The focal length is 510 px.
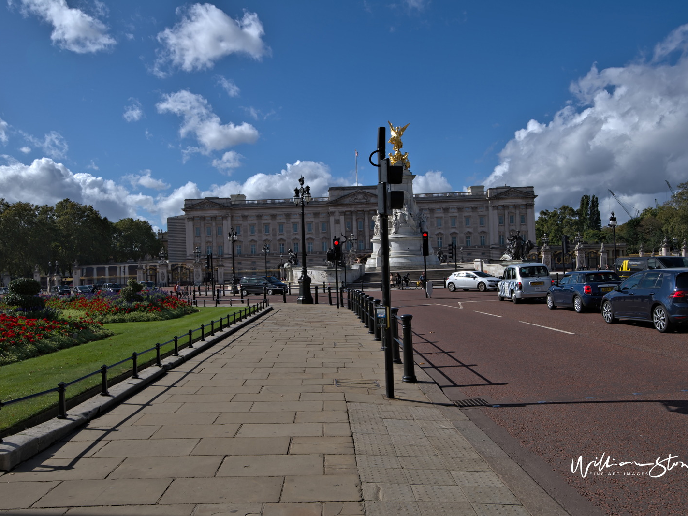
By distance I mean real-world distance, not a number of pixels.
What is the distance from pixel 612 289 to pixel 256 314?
12.8 metres

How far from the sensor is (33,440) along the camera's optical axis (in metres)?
4.82

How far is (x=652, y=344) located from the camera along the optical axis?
10618 mm

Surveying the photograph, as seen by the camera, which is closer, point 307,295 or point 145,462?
point 145,462

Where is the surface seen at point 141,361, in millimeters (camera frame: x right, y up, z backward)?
(-3725, -1918, -9343)

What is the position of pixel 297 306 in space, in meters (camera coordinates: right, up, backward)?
(-2.39, -2.46, -25.93)

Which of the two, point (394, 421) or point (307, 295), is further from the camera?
point (307, 295)

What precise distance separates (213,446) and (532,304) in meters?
20.3

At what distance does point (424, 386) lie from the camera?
754cm

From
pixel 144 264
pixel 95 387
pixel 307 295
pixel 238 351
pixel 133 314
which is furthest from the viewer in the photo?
pixel 144 264

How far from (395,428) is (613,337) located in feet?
27.1

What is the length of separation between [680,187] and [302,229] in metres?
69.2

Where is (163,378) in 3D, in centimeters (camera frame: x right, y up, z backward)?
(-298, -199, -835)

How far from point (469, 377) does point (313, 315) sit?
12.3 m

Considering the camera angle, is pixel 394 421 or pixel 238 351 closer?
pixel 394 421

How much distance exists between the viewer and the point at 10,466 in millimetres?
4478

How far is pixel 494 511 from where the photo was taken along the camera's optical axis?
11.9ft

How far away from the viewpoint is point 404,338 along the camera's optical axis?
7.68 m

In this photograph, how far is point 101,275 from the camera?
7655cm

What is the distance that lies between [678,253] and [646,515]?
267 ft

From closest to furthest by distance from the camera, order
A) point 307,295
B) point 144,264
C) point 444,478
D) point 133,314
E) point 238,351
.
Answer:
1. point 444,478
2. point 238,351
3. point 133,314
4. point 307,295
5. point 144,264

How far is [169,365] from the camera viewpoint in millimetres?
9096

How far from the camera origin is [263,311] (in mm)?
22029
